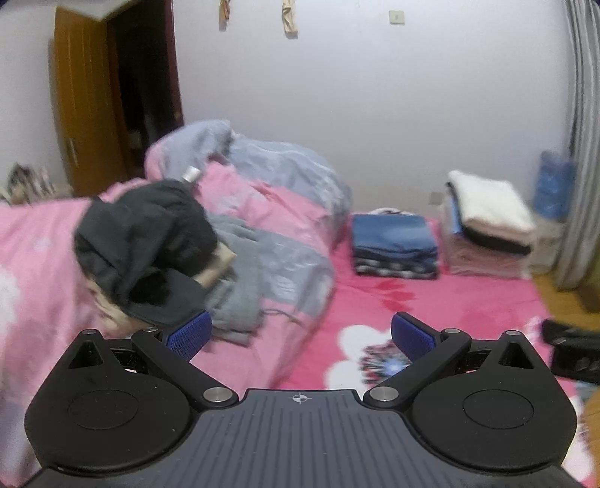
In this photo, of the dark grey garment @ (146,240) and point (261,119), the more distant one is point (261,119).
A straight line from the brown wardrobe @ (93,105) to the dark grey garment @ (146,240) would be 210.8 centimeters long.
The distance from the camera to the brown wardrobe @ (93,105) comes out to 153.1 centimeters.
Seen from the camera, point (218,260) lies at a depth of 42.6 centimeters.
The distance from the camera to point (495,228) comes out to 55.7 centimeters.
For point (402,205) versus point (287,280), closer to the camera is point (287,280).
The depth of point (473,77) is 108.2 centimeters.
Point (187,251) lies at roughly 39.4 centimeters from the camera.
